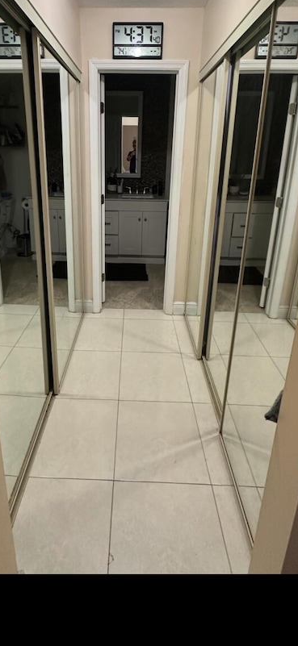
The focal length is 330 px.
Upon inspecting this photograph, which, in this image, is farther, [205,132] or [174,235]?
[174,235]

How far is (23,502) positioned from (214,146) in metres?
2.12

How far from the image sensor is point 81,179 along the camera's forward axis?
7.63 ft

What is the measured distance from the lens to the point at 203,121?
6.87 feet

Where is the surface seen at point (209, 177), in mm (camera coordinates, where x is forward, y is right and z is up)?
(2091, 419, 971)

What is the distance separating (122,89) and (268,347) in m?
3.25

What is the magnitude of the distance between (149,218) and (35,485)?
8.96 ft

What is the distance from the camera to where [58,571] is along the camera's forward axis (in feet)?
4.80

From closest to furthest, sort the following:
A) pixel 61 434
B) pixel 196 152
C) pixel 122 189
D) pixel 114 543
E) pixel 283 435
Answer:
pixel 283 435, pixel 114 543, pixel 61 434, pixel 196 152, pixel 122 189

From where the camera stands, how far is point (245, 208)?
1718 mm

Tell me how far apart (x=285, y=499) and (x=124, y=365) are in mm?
1441

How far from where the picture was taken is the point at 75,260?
2627mm

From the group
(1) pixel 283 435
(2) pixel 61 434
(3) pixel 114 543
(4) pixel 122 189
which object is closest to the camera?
(1) pixel 283 435

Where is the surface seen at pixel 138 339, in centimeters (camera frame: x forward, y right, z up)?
(268, -9, -10)

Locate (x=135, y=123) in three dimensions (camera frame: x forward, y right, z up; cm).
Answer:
(355, -15, 240)

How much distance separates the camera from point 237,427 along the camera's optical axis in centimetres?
197

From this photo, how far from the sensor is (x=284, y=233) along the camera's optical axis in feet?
5.29

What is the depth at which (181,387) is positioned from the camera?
227cm

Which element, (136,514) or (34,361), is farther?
(34,361)

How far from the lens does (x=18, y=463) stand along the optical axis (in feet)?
5.67

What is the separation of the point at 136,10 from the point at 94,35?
0.34 metres

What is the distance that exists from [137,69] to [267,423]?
7.77ft
